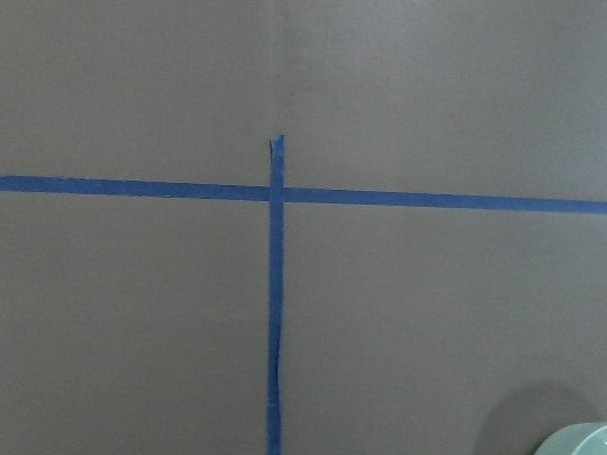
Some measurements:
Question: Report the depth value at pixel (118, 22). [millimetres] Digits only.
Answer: 341

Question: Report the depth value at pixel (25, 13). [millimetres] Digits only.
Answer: 326

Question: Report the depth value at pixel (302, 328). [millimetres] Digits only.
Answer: 346

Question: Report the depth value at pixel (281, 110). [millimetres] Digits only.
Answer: 363

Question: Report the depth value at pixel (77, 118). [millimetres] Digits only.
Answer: 326

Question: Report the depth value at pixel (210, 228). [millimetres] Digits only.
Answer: 339

